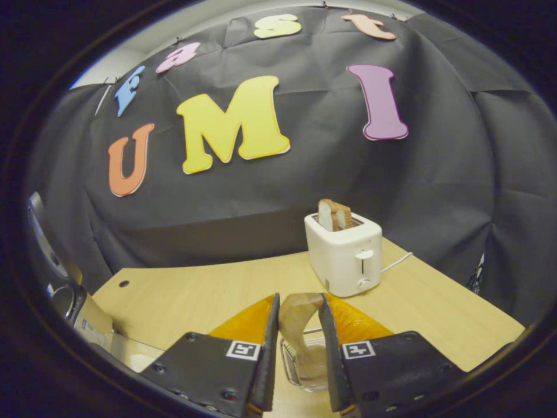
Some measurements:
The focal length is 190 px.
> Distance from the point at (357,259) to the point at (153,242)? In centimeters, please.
Approx. 74.1 cm
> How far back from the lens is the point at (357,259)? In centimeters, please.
Approx. 32.3 cm
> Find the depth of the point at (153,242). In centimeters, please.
Approx. 65.0 cm
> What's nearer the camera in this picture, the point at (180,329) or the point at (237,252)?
The point at (180,329)
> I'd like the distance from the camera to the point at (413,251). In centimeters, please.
Approx. 53.2 cm
